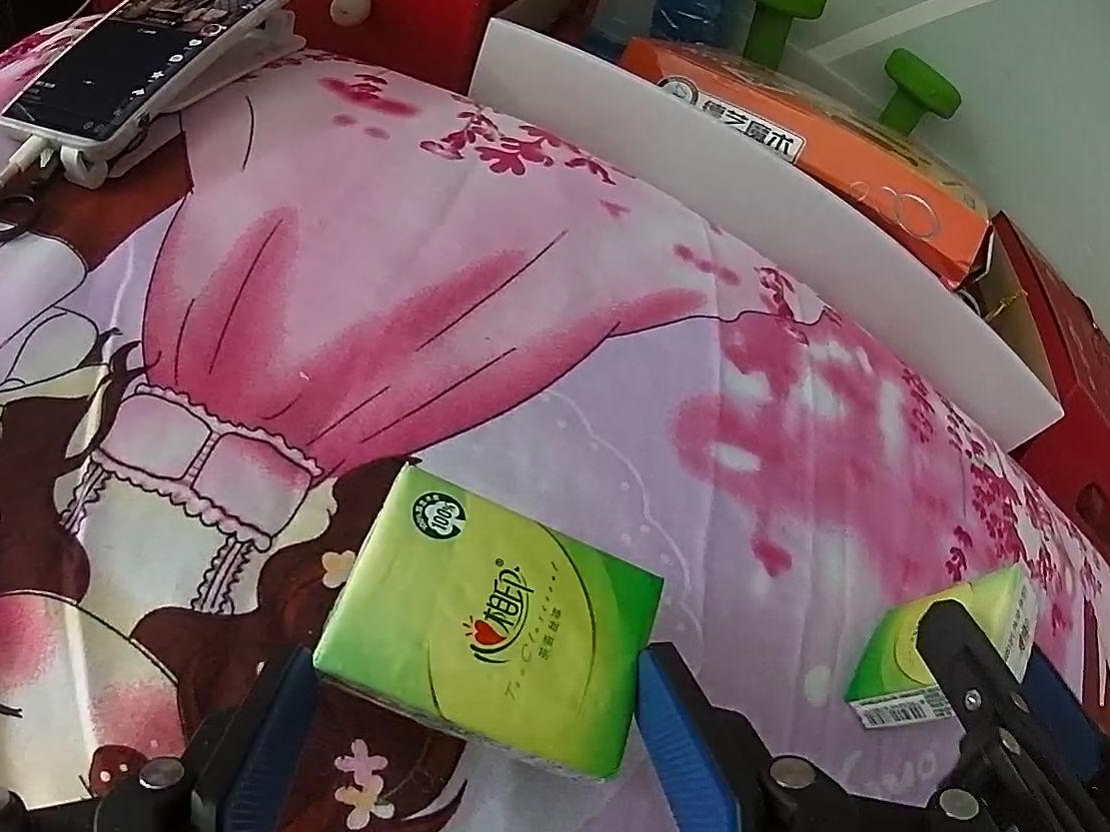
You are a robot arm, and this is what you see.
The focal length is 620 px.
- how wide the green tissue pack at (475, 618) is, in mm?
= 62
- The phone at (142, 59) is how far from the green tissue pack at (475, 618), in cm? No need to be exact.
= 24
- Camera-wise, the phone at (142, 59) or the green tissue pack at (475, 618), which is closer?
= green tissue pack
